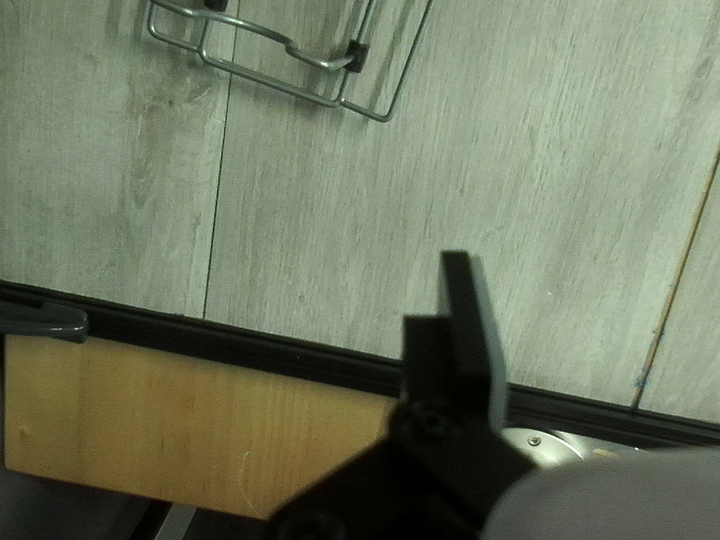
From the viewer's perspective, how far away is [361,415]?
548 millimetres

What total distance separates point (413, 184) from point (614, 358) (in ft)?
0.602

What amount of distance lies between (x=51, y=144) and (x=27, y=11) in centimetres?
8.3

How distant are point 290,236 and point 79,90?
0.535 ft

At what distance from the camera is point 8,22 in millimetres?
489

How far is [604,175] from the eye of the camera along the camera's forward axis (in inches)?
18.74

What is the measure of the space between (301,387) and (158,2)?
0.891ft

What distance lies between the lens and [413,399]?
111mm

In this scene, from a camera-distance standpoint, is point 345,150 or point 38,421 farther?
point 38,421

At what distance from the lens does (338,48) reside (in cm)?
47.1

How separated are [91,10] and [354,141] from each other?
7.15 inches

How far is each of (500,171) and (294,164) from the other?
0.134 m

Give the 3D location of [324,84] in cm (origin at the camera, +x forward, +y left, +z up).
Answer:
(47.8, 2.2, 11.6)

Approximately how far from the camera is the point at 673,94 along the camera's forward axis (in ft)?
1.497

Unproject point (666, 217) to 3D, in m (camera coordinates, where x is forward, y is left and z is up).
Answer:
(0.479, -0.197, 0.034)

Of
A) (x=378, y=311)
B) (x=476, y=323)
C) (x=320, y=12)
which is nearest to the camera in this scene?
(x=476, y=323)

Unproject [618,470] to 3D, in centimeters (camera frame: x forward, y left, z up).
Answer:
(7.8, -2.7, -2.1)

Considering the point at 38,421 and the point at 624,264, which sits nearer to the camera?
the point at 624,264

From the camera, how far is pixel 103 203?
1.705 feet

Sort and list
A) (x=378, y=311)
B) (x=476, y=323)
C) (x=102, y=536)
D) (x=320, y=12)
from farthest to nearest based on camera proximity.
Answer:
(x=102, y=536)
(x=378, y=311)
(x=320, y=12)
(x=476, y=323)

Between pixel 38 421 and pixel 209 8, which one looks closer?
pixel 209 8

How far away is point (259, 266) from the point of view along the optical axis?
0.522 metres

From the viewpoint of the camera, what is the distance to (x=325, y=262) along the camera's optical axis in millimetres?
516
